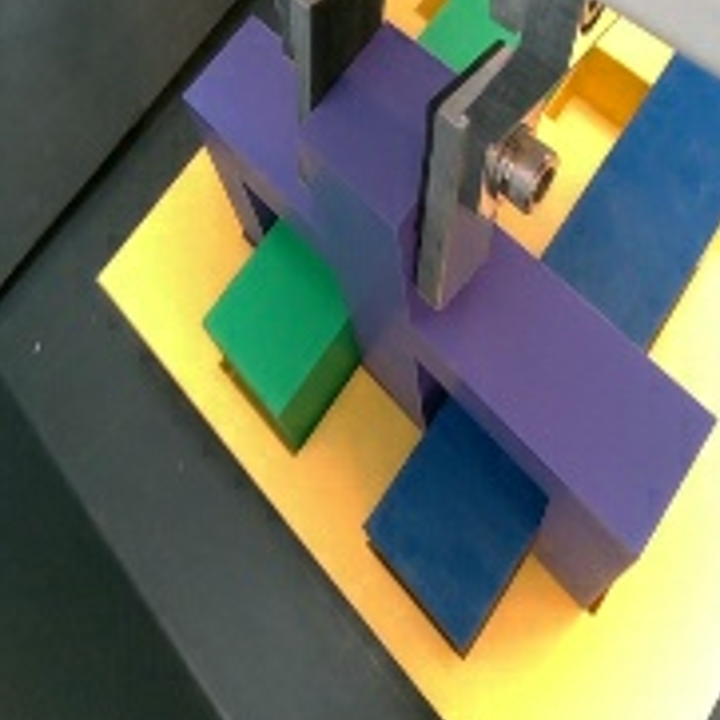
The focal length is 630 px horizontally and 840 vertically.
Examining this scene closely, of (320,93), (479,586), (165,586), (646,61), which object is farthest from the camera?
(165,586)

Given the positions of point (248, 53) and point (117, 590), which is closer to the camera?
point (248, 53)

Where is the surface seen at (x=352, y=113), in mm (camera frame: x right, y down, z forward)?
(-2, -44, 146)

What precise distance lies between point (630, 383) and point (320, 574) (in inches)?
5.69

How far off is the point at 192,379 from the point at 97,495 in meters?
0.09

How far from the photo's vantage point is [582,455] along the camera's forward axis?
0.15 metres

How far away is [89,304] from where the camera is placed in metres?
0.30

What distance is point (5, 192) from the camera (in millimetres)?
297

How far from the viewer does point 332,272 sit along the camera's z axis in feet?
0.65

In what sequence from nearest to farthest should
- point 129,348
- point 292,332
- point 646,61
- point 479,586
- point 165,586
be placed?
point 479,586 < point 292,332 < point 646,61 < point 165,586 < point 129,348

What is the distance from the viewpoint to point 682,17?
61mm

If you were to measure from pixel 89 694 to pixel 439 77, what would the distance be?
183 mm

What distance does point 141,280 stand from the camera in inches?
9.44

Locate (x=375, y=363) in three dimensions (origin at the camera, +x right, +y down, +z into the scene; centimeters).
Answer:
(0.5, 0.1, 20.7)

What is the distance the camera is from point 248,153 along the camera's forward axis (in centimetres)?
19.3

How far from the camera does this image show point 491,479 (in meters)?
0.18

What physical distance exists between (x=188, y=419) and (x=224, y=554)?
4.9cm

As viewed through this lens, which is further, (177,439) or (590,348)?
(177,439)

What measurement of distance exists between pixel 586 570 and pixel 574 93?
0.16 meters

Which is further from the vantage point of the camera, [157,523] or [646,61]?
[157,523]

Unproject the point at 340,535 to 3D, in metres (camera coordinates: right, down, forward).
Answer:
(-0.007, 0.043, 0.204)

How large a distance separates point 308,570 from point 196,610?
0.157 ft

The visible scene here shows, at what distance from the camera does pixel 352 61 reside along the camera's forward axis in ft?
0.49
